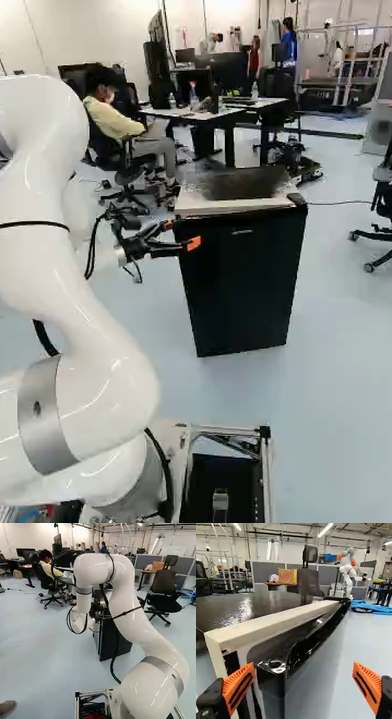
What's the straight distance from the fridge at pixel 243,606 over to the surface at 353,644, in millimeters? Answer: 1771 millimetres
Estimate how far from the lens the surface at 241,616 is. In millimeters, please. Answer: 274 millimetres
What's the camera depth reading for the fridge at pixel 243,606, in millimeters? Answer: 352 millimetres
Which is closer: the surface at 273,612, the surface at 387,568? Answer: the surface at 273,612
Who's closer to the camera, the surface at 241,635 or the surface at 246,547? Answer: the surface at 241,635
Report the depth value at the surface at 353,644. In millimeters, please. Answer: 1760 millimetres
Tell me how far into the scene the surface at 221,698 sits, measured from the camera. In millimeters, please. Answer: 110 millimetres
